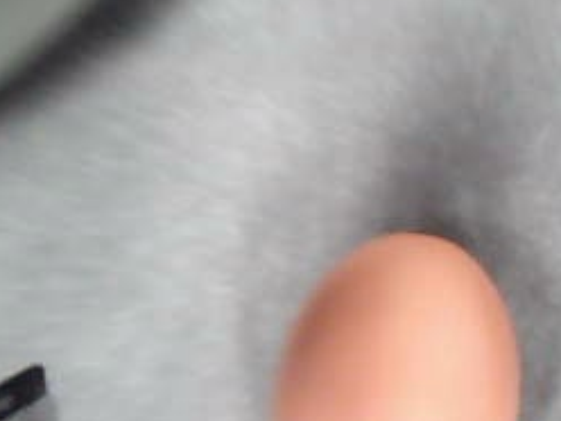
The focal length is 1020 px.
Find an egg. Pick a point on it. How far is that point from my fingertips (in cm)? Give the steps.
Where the fingertips would meet: at (351, 392), depth: about 13.4 cm
Egg: at (396, 390), depth: about 16.1 cm
Ahead = object depth - fingertip depth = 16.1 - 13.4 = 2.7 cm
Right of the fingertips: about 0.7 cm
Down from the fingertips: about 0.5 cm
Total distance = sqrt(ahead^2 + right^2 + down^2) = sqrt(2.7^2 + 0.7^2 + 0.5^2) = 2.8 cm
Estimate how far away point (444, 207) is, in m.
0.209
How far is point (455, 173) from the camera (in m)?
0.210
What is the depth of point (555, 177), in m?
0.207
